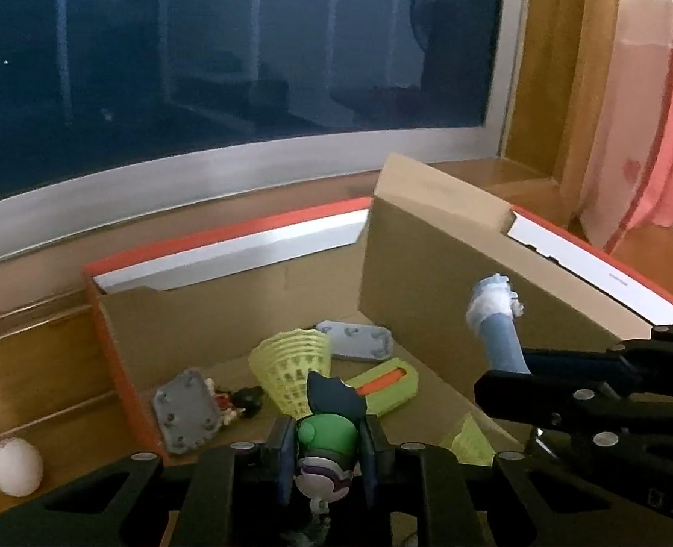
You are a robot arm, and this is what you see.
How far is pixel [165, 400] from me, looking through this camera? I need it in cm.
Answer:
approx. 30.8 centimetres
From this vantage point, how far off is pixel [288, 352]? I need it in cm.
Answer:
approx. 30.6 centimetres
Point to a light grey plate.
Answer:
[356, 341]
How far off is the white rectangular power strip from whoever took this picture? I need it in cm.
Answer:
not in this picture
